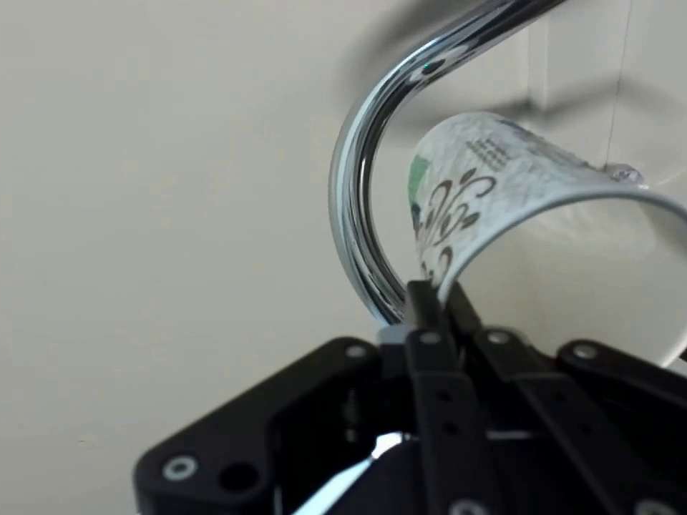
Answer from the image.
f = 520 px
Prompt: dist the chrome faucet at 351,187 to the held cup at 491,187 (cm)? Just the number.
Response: 16.0

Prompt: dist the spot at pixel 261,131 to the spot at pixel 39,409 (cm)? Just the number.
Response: 33.3

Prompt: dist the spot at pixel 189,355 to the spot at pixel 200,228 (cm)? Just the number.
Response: 15.3

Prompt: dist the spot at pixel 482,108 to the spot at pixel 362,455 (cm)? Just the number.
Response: 50.0

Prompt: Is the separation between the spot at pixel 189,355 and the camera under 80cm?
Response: yep

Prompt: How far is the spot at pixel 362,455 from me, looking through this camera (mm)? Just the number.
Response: 120

